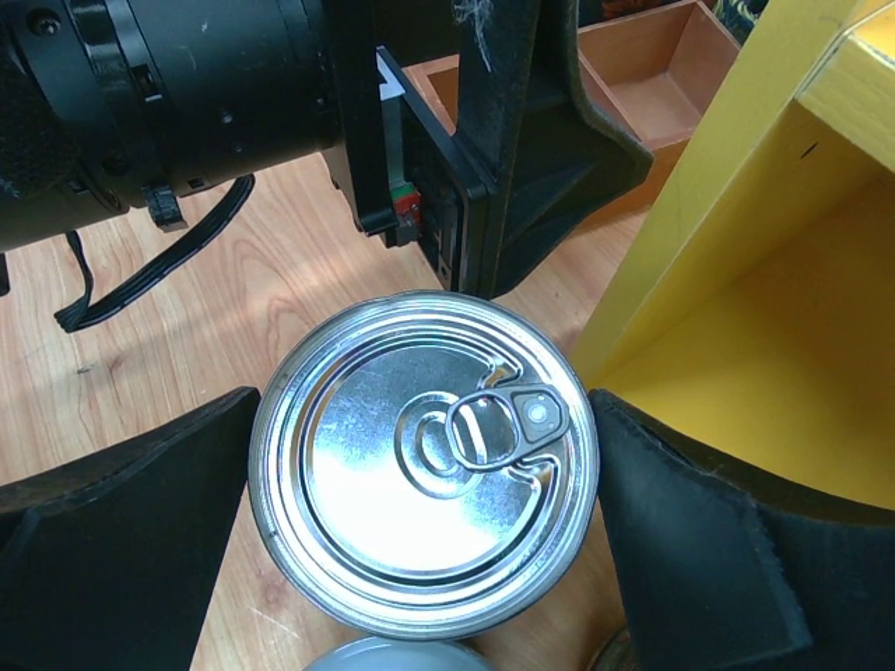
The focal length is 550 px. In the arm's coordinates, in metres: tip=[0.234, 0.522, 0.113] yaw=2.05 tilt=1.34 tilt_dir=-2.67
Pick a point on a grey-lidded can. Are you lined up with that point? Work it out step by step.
Grey-lidded can: at (424, 464)
Spot straight below the gripper: (420, 403)
Offset right in the image: about 0.001 m
Offset up in the image: about -0.021 m
Image right, in the arm's axes = (cos(yaw), sin(yaw)) = (cos(2.05), sin(2.05)) = (-0.461, 0.887)
Image up, in the arm's axes = (-sin(yaw), cos(yaw)) = (-0.887, -0.461)
Move = offset right * image right + offset up * image up = 0.001 * (-0.461, 0.887) + (-0.021) * (-0.887, -0.461) = (0.018, 0.011) m
Goal = tip + move = (0.234, 0.522) + (0.018, 0.011) = (0.252, 0.533) m
Length of the move = sqrt(0.018^2 + 0.011^2) = 0.021 m
Lined up (within 0.02 m)? 0.021 >= 0.02, so no
